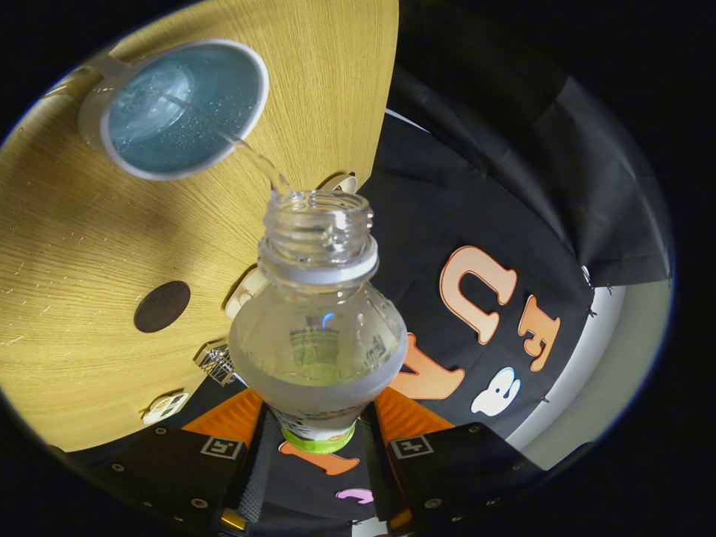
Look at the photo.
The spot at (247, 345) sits seventy-six millimetres from the camera.
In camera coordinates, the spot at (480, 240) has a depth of eight hundred thirteen millimetres.
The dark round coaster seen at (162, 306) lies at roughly two hundred fifty millimetres from the camera.
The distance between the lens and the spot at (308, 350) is seventy-two millimetres.
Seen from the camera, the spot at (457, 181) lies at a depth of eight hundred fifty-nine millimetres.
